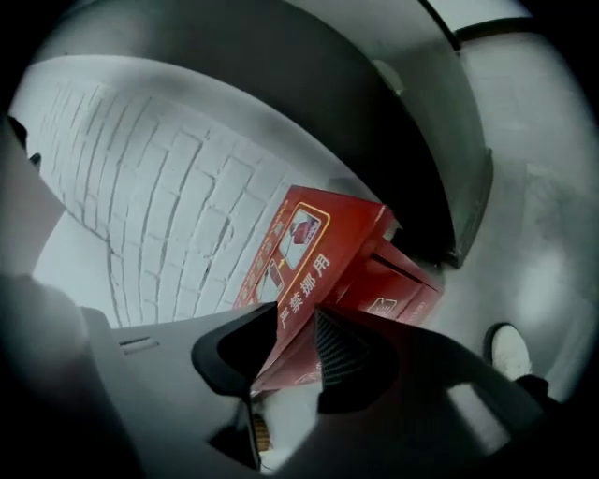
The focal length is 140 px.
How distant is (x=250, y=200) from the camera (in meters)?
0.29

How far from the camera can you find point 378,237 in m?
0.09

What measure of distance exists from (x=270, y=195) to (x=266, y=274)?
0.18 metres

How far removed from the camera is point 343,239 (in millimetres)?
106

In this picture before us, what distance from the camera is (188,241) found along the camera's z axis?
28.1 cm

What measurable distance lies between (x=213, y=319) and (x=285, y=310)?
0.08 meters

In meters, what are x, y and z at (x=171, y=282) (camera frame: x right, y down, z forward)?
(-0.350, 0.120, 0.297)

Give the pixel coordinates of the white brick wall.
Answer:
(158, 206)

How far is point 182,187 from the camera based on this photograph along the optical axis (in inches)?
9.34

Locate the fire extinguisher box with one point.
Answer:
[398, 290]

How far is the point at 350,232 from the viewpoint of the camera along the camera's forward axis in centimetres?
10.2

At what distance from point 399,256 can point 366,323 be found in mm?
89

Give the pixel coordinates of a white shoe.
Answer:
(510, 352)

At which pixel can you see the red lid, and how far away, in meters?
(300, 248), 0.149 meters

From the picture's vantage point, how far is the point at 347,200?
0.381 ft

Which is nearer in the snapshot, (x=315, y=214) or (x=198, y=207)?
(x=315, y=214)

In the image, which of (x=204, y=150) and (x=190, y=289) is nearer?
(x=204, y=150)

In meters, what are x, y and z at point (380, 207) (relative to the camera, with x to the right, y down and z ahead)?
(0.054, -0.021, 0.087)

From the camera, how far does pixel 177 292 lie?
0.31m

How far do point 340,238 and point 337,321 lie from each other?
0.06 metres

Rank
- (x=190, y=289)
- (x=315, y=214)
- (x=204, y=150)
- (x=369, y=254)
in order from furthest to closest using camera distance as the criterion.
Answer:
1. (x=190, y=289)
2. (x=204, y=150)
3. (x=315, y=214)
4. (x=369, y=254)
